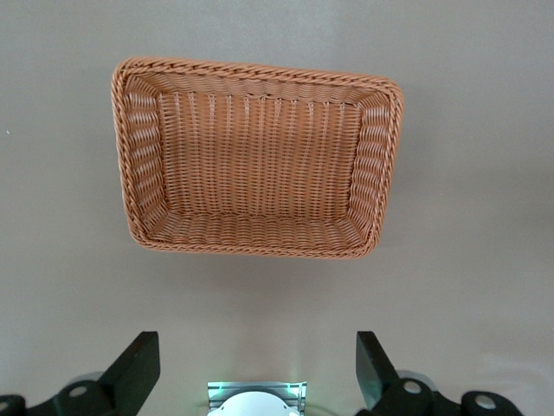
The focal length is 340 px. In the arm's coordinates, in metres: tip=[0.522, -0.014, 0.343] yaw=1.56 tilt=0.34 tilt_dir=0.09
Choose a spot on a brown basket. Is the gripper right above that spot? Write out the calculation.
Brown basket: pixel (247, 159)
Where the gripper would land: (262, 157)
Offset right in the picture ≈ -0.022 m
Offset up in the picture ≈ -0.003 m
Picture right, in the arm's axes = (cos(yaw), sin(yaw)) = (cos(1.56), sin(1.56)) = (0.011, 1.000)
Picture up, in the arm's axes = (-sin(yaw), cos(yaw)) = (-1.000, 0.011)
Move = offset right × picture right + offset up × picture up = -0.022 × (0.011, 1.000) + (-0.003) × (-1.000, 0.011) = (0.003, -0.022) m
New position = tip + move = (0.522, -0.014) + (0.003, -0.022) = (0.525, -0.036) m
Distance to move = √(0.003² + (-0.022)²) = 0.022 m
Lined up (within 0.02 m)? 0.022 ≥ 0.02, so no
